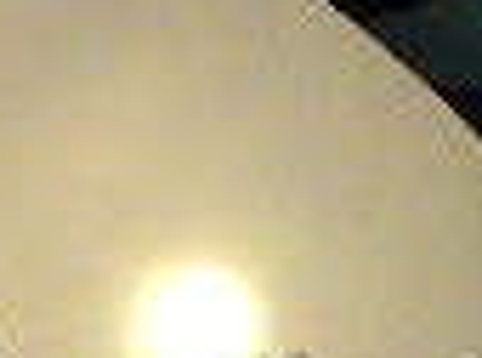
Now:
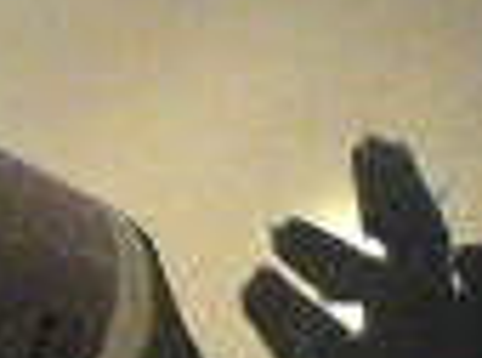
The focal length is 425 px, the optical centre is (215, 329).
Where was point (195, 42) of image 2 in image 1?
[25, 212]
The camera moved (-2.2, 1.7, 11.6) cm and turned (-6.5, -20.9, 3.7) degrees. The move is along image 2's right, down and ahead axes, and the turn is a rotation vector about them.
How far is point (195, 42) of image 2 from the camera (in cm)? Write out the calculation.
Same point in image 1: (25, 212)
Lens distortion: too large to triangulate
Depth ≈ 15.1 cm
